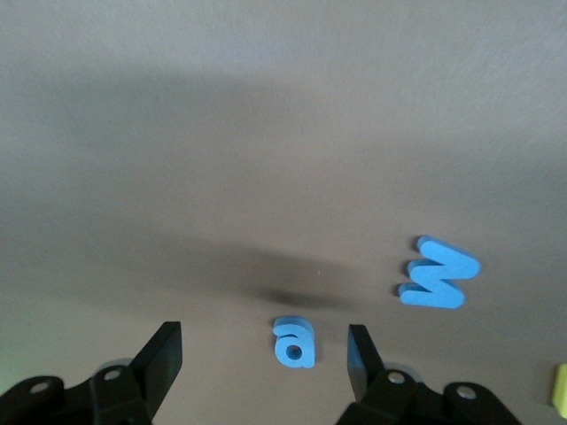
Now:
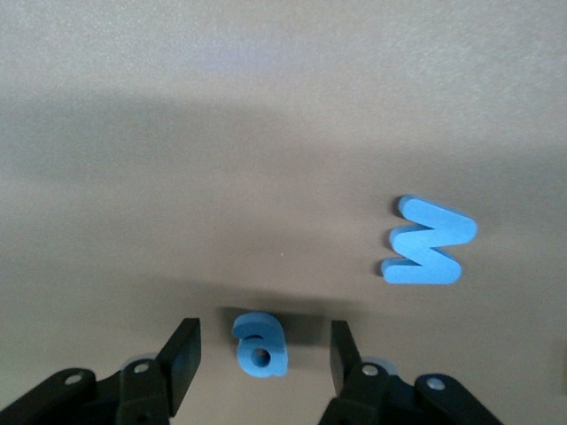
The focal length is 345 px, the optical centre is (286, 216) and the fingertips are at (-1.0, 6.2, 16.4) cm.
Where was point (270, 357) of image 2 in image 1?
[301, 352]
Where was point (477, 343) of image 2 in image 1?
[474, 357]
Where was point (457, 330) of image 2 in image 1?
[458, 345]
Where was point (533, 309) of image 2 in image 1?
[523, 334]
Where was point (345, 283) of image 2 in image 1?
[368, 299]
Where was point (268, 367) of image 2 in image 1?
[299, 360]
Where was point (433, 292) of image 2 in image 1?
[440, 313]
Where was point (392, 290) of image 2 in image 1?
[406, 309]
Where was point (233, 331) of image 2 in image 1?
[274, 330]
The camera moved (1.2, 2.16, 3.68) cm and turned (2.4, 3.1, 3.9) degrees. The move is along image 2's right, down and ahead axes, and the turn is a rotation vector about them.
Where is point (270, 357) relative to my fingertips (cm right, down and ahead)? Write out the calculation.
Same point in image 1: (301, 352)
Lens distortion: small
With the camera's turn undone = (301, 352) rotated by (-2.4, -3.1, -3.9) degrees = (292, 368)
Parallax in x = 292 − 270 = 22 px
Pixels from centre = 292 − 286 = 6 px
Depth = (focal length × move right − pixels from centre × move ahead) ÷ parallax = (345 × 1.2 − 6 × 3.68) ÷ 22 = (414 − 22.08) ÷ 22 = 391.92 ÷ 22 = 17.8 cm
Right of the camera = (x − centre x) × depth ÷ focal length = (270 − 286) × 17.8 ÷ 345 = -0.8 cm
Down from the camera = (y − centre y) × depth ÷ focal length = (357 − 216) × 17.8 ÷ 345 = 7.3 cm
From the fingertips = (right, down, depth) − fingertips = (-0.8, 7.3, 17.8) − (-1.0, 6.2, 16.4) = (0.2, 1.1, 1.4) cm
If I closed now, would that point be between the fingertips? maybe
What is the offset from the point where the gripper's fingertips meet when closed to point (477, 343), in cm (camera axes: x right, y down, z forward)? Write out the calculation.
Same point in image 1: (474, 357)
Lens distortion: small
With the camera's turn undone = (474, 357) rotated by (-2.4, -3.1, -3.9) degrees = (463, 357)
Parallax in x = 463 − 477 = -14 px
Pixels from centre = 463 − 286 = 177 px
Depth = (focal length × move right − pixels from centre × move ahead) ÷ parallax = (345 × 1.2 − 177 × 3.68) ÷ (-14) = (414 − 651.36) ÷ (-14) = -237.36 ÷ (-14) = 17.0 cm
Right of the camera ≈ 9.6 cm
Down from the camera ≈ 6.3 cm
From the fingertips = (right, down, depth) − fingertips = (9.6, 6.3, 17.0) − (-1.0, 6.2, 16.4) = (10.6, 0.1, 0.6) cm
If I closed now, would that point be between the fingertips? no
